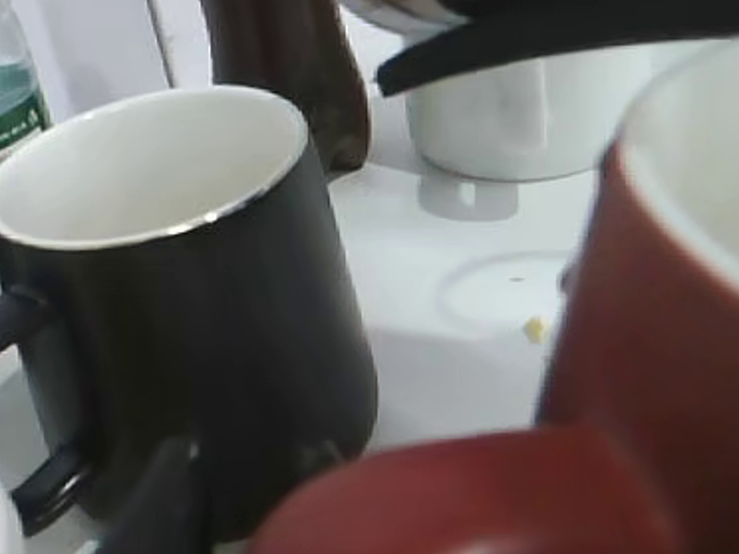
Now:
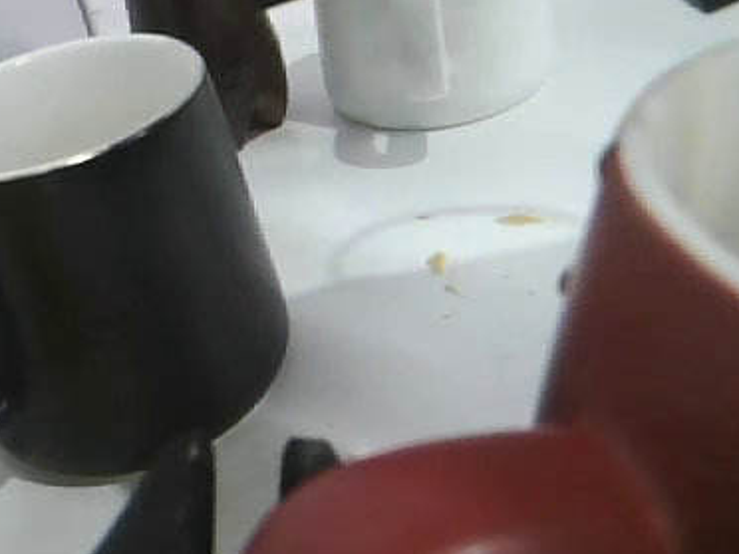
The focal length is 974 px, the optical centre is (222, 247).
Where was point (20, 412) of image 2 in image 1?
[101, 477]
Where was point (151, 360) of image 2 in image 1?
[242, 433]
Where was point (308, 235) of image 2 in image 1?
[394, 290]
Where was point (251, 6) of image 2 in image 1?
[338, 45]
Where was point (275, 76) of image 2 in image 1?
[358, 118]
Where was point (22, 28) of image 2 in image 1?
[99, 55]
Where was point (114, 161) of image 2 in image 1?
[215, 230]
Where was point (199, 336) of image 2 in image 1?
[292, 409]
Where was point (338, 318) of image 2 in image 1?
[428, 385]
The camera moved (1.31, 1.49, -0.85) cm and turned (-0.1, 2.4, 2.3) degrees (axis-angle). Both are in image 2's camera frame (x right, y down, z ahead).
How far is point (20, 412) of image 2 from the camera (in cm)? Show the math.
Same point in image 1: (101, 477)
Lens distortion: small
Corrected for the turn = (101, 477) rotated by (0.1, -2.4, -2.3) degrees = (69, 482)
Parallax in y = 482 - 412 = 70 px
Pixels from centre = 482 - 247 = 235 px
Depth = (focal length * move down - pixels from centre * move ahead) / parallax = (974 * 1.49 - 235 * (-0.85)) / 70 = (1451.26 - (-199.75)) / 70 = 1651.01 / 70 = 23.6 cm
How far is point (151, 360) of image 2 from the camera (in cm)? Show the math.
Same point in image 1: (242, 433)
Lens distortion: small
Corrected for the turn = (242, 433) rotated by (0.1, -2.4, -2.3) degrees = (209, 431)
Parallax in y = 431 - 360 = 71 px
Pixels from centre = 431 - 247 = 184 px
Depth = (focal length * move down - pixels from centre * move ahead) / parallax = (974 * 1.49 - 184 * (-0.85)) / 71 = (1451.26 - (-156.4)) / 71 = 1607.66 / 71 = 22.6 cm
